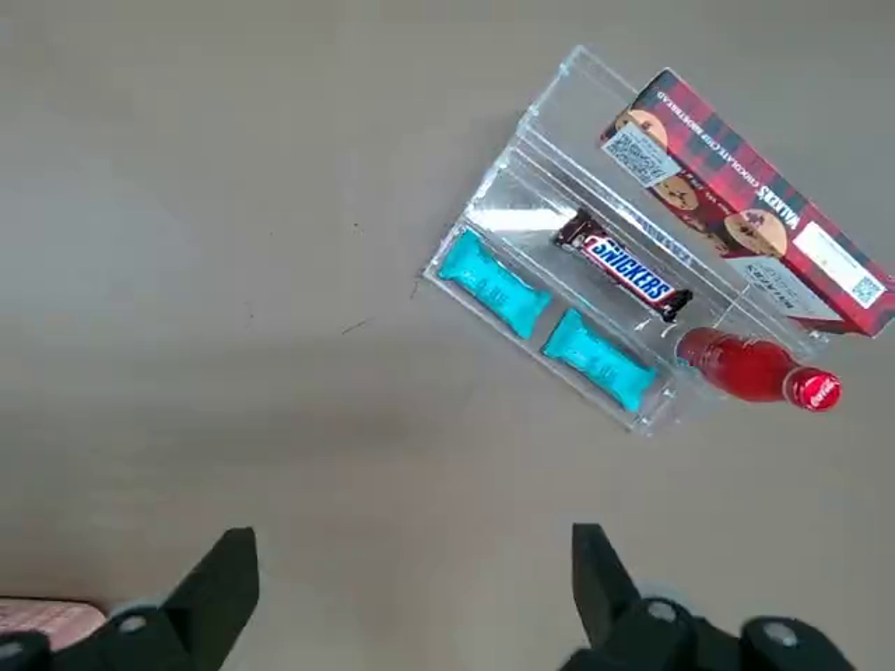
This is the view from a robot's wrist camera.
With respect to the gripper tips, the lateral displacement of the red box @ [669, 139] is 0.157 metres right.
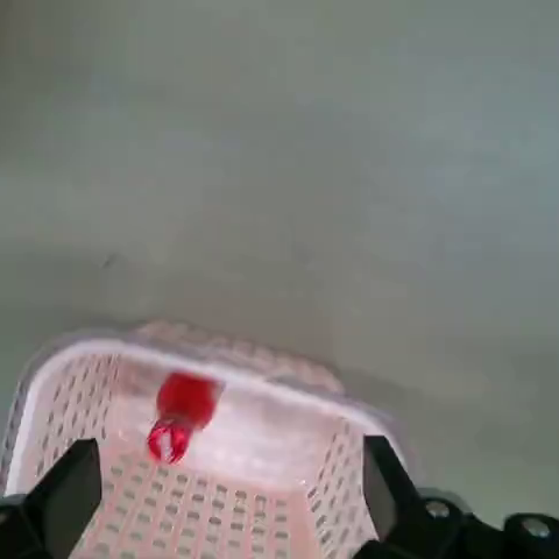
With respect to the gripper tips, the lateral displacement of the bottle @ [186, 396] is 0.060 metres left.
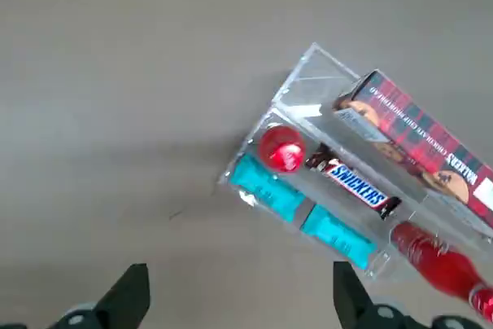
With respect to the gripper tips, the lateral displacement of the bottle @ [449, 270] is 0.209 metres right.
